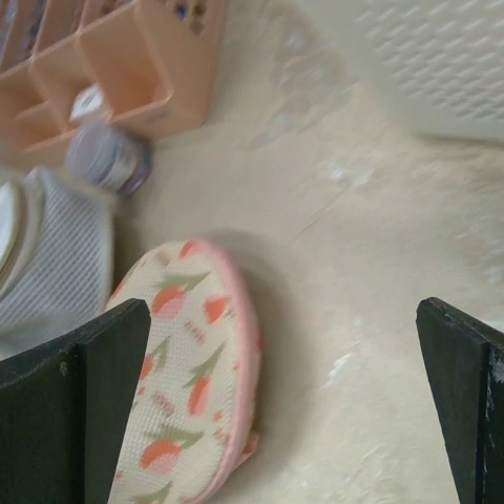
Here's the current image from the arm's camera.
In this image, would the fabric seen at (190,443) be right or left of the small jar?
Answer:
right
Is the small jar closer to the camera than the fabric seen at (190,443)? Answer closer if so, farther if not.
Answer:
farther
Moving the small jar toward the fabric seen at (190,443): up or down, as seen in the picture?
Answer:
down
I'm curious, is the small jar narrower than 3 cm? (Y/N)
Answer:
N
